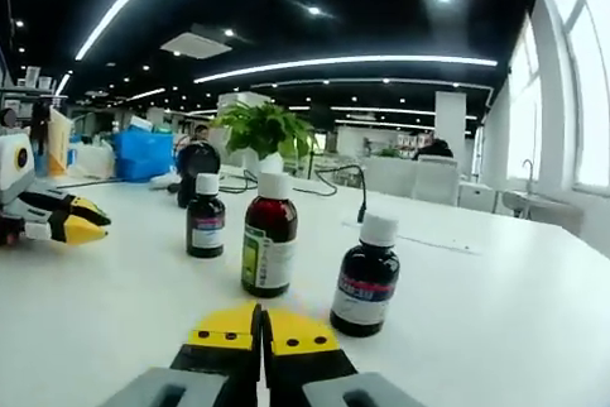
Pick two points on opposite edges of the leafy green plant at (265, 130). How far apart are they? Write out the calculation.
Actual size ≈ 29.8 cm
Endpoints: (231, 130), (312, 130)
Size in the image = 312 − 231 = 81 px
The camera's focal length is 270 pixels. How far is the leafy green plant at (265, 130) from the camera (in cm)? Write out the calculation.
Distance = focal length × actual size / size in the image = 270 × 29.8 / 81 = 99.3 cm
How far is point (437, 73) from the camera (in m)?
3.911
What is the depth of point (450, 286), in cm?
25.3
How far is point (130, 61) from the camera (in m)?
4.830
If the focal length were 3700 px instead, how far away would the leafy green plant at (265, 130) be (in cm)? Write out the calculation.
Distance = focal length × actual size / size in the image = 3700 × 29.8 / 81 = 1361.2 cm
